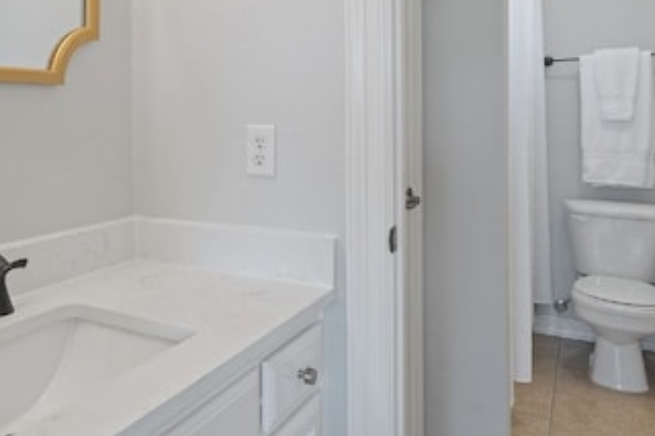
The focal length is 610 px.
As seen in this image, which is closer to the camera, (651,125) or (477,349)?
(477,349)

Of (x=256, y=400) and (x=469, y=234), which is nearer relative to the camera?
(x=256, y=400)

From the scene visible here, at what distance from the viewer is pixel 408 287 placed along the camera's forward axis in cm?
207

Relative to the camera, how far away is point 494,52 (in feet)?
6.74

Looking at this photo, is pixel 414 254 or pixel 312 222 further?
pixel 414 254

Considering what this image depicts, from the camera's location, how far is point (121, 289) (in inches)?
49.4

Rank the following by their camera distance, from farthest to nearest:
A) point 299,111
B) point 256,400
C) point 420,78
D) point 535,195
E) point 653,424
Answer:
point 535,195 → point 653,424 → point 420,78 → point 299,111 → point 256,400

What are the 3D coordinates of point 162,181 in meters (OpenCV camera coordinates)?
(-0.42, -0.09, 1.49)

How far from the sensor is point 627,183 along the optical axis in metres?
3.43

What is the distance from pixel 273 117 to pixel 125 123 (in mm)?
401

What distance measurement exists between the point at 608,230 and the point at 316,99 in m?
2.48

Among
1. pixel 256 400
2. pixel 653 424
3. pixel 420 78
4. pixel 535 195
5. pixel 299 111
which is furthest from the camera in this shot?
pixel 535 195

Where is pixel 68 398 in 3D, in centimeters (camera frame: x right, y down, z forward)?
(-47, 33, 109)

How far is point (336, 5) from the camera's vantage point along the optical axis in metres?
1.28

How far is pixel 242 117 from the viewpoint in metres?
1.39

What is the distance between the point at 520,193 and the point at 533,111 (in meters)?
0.85

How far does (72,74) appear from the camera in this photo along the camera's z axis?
129cm

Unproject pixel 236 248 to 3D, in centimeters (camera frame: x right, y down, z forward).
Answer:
(-21, 7, 140)

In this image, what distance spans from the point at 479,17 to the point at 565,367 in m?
1.91

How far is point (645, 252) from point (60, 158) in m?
2.93

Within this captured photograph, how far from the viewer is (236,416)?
3.19 ft

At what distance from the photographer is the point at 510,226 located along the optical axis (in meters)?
2.25

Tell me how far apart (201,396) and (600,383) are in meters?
2.61
